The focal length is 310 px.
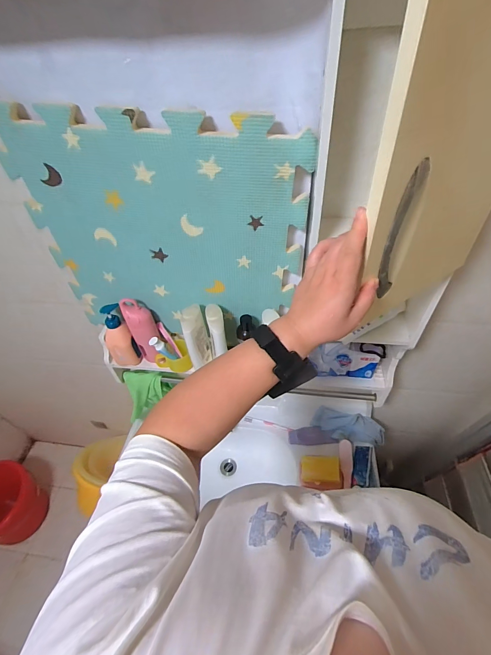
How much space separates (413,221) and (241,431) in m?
0.940

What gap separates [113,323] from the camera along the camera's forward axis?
0.810 meters

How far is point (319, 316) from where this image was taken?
0.337 m

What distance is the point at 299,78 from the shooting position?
1.444 feet

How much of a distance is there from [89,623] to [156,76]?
1.985ft

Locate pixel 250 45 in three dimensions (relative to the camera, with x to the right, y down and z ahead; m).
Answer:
(0.007, -0.382, 0.419)

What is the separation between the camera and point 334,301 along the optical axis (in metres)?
0.328

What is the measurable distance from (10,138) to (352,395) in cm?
94.6

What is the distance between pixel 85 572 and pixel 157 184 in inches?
20.89

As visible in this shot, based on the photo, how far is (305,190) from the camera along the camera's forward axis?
0.527 meters

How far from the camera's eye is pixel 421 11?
0.196m

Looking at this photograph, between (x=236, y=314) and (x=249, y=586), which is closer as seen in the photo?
(x=249, y=586)

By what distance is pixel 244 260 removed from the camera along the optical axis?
640 mm

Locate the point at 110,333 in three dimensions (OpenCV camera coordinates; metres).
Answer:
(-0.359, 0.016, 0.819)

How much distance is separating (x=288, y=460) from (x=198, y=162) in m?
1.000

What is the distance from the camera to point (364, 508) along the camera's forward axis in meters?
0.274

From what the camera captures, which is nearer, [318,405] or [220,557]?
[220,557]

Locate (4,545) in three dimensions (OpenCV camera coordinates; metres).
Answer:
(-1.221, 1.102, 1.560)

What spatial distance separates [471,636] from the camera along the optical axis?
0.513 ft

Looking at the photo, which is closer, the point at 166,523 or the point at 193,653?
the point at 193,653

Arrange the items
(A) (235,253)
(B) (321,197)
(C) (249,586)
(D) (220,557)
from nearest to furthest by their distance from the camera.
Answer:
(C) (249,586) → (D) (220,557) → (B) (321,197) → (A) (235,253)

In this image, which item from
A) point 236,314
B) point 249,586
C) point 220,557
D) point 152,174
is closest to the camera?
point 249,586

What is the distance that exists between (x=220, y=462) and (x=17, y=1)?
117.4 cm
